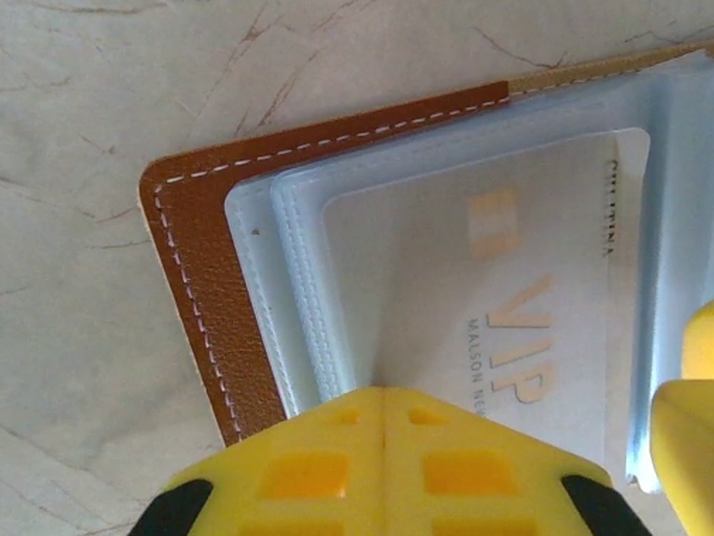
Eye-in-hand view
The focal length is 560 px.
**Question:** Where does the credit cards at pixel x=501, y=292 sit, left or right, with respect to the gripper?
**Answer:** Right.

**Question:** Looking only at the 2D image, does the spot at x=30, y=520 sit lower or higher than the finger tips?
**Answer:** Lower.

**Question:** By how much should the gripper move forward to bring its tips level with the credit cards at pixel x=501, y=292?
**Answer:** About 1.0cm.

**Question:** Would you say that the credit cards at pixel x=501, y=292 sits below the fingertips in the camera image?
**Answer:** No.

